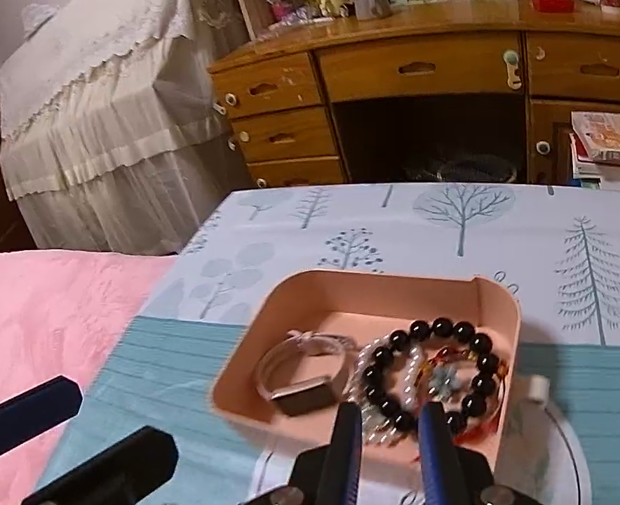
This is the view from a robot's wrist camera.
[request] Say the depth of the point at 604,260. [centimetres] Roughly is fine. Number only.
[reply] 29
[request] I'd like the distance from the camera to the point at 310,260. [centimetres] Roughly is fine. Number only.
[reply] 40
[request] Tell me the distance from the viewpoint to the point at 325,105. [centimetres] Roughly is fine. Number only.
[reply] 108
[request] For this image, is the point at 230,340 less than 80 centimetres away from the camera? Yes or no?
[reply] Yes.
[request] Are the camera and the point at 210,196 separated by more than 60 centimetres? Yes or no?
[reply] Yes.
